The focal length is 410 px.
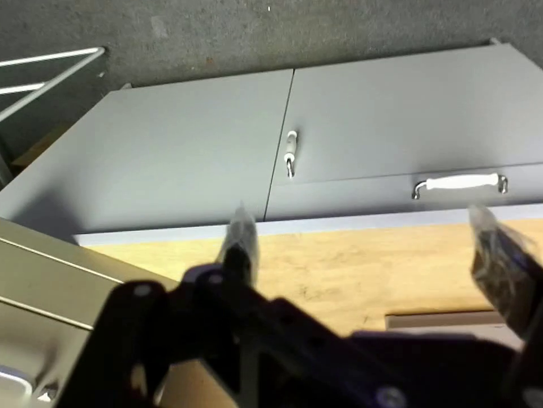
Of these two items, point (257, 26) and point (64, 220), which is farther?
point (257, 26)

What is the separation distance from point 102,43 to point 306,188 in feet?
3.627

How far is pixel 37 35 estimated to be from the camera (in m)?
1.465

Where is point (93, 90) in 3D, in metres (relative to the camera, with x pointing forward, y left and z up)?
(1.546, 0.659, 0.420)

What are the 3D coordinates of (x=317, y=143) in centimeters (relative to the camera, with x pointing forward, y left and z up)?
(86.8, -9.7, 12.7)

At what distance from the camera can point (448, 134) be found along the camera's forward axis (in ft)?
2.602

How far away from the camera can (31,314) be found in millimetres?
582

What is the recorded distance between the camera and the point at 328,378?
0.072 metres

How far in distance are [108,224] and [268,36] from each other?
2.899 ft

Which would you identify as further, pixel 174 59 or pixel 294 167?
pixel 174 59

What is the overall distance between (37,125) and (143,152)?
923 millimetres

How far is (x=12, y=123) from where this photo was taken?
1671mm

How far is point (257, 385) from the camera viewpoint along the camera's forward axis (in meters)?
0.100

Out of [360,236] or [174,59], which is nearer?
[360,236]

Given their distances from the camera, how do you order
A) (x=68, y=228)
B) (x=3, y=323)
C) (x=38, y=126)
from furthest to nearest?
(x=38, y=126), (x=68, y=228), (x=3, y=323)

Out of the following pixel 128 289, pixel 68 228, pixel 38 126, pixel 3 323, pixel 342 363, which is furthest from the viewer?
pixel 38 126

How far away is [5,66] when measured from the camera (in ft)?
5.209

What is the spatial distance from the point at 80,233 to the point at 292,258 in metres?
0.391

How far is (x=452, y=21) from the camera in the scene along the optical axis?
1245mm

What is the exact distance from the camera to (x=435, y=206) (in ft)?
2.021

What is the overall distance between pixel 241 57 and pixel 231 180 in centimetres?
75.5

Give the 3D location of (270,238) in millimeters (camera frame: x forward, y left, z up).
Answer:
(640, 1, -54)
